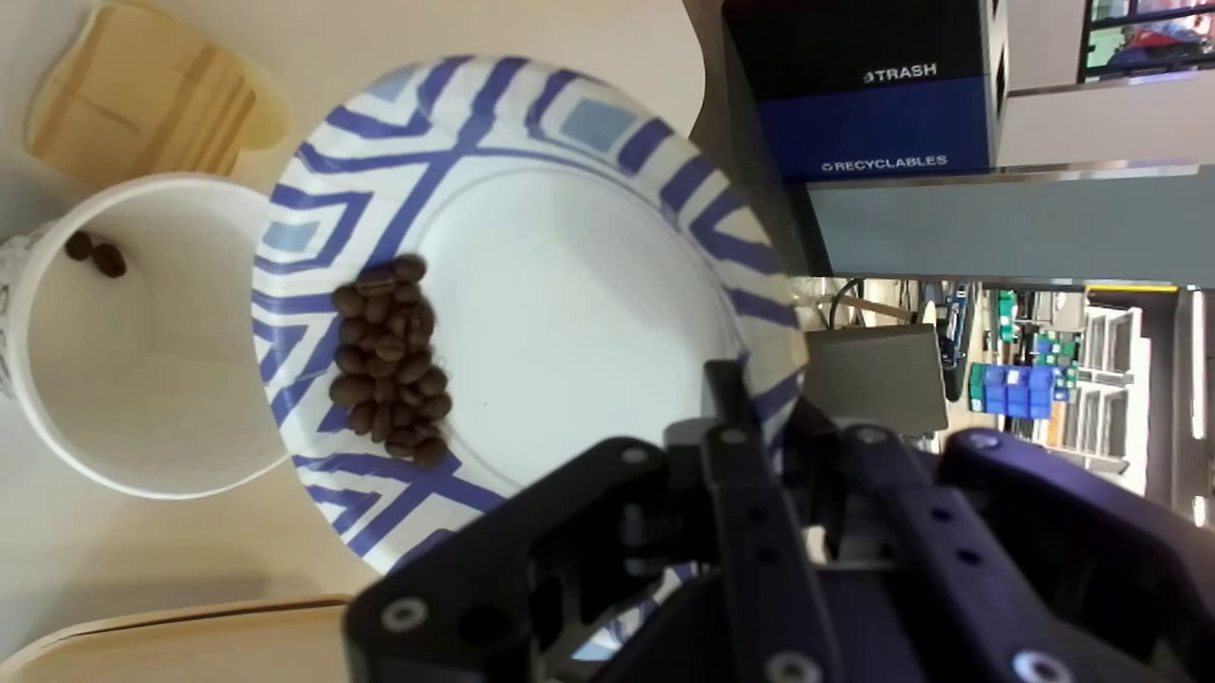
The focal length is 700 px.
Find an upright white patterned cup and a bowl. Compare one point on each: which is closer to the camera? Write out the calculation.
Upright white patterned cup: at (143, 379), depth ≈ 26.5 cm
Bowl: at (579, 313), depth ≈ 19.8 cm
Comparison: 19.8 < 26.5
Answer: bowl
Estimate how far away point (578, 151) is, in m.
0.153
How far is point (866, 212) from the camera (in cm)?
289.0
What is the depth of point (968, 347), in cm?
534.8
